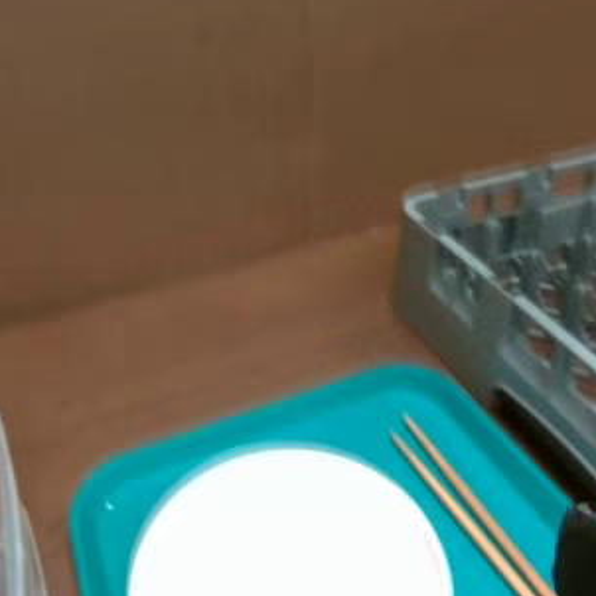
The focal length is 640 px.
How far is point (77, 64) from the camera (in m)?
0.527
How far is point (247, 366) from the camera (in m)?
0.557
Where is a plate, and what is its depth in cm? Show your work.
Pixel: (291, 553)
Opposite edges: (137, 550), (445, 550)
Size in the image = 445 - 137 = 308 px
Real size ≈ 18.5 cm
Depth = focal length * real size / size in the image = 640 * 18.5 / 308 = 38.4 cm
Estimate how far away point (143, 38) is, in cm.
53.6
